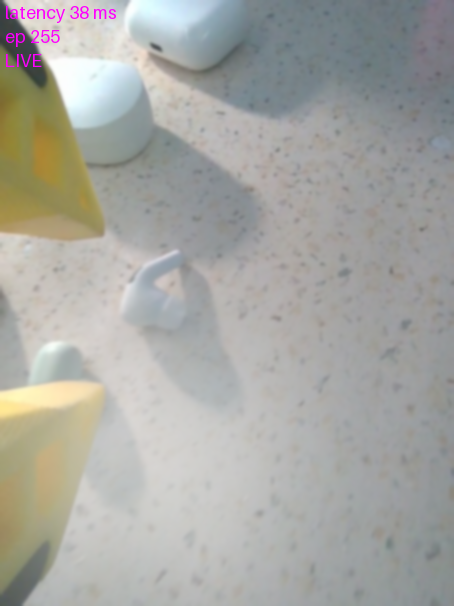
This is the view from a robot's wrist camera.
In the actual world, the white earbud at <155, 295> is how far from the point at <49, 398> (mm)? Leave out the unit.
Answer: 52
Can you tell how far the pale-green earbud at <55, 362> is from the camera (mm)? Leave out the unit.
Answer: 128
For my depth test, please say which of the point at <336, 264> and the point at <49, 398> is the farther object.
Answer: point at <336, 264>
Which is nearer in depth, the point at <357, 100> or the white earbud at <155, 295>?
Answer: white earbud at <155, 295>
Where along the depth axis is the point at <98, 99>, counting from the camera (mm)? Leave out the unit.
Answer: 143
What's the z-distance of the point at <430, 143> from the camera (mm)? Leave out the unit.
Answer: 148
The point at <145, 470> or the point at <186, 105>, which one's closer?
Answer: point at <145, 470>
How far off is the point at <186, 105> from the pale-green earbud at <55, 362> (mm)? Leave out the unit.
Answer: 130
